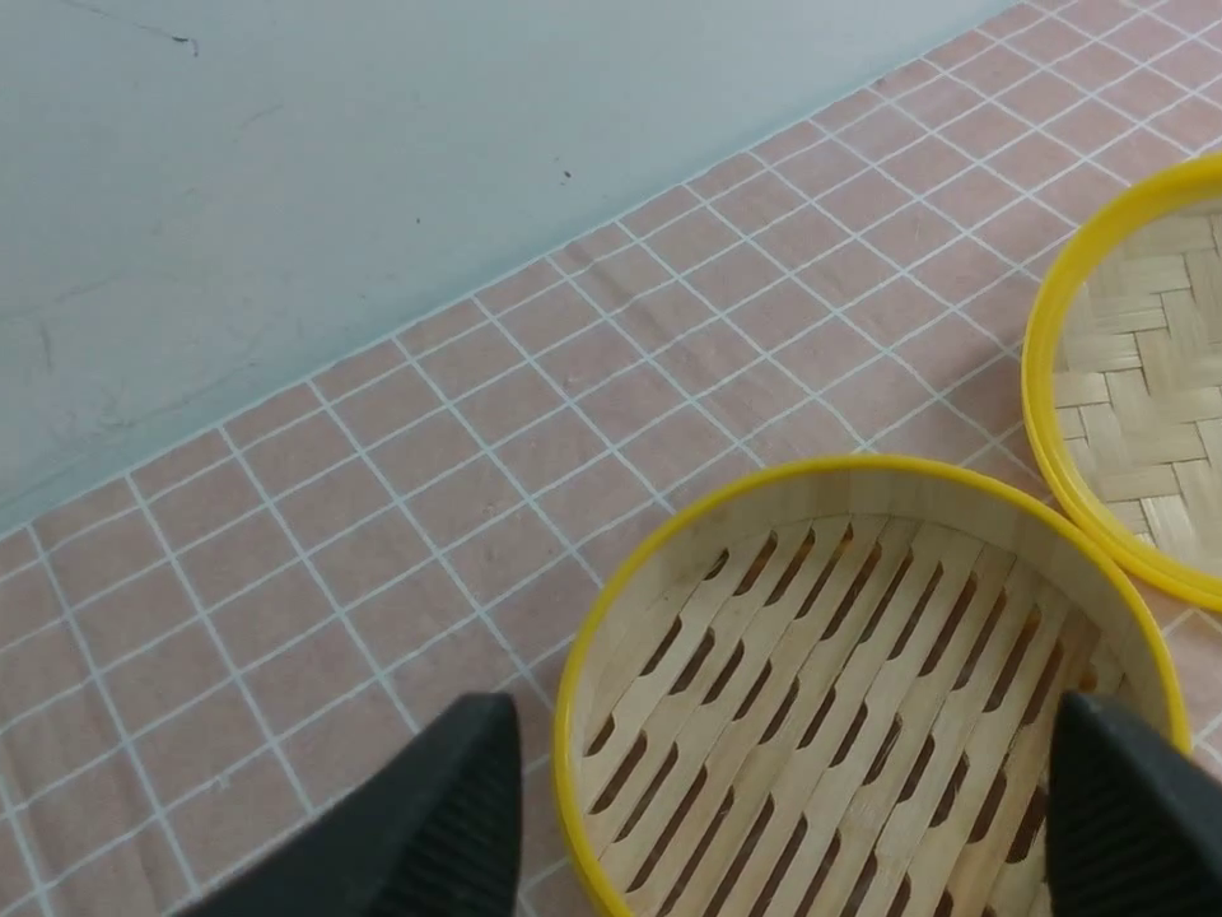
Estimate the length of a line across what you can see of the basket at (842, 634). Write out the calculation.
Actual span: about 22.3 cm
Edges: (561, 686), (1176, 686)
Span in pixels = 1176 - 561 = 615 px
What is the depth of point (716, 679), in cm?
46.3
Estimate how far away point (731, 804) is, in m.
0.43
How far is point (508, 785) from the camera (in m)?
0.12
